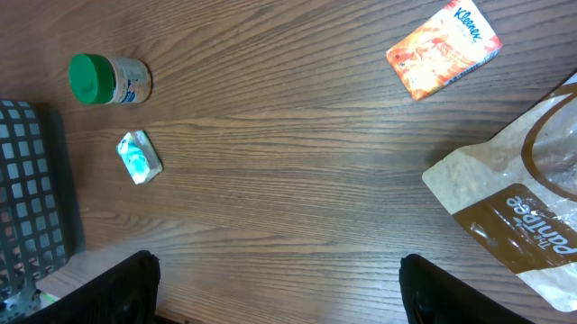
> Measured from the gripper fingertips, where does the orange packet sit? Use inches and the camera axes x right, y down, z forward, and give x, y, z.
(5.1, -5.0, 5.7)
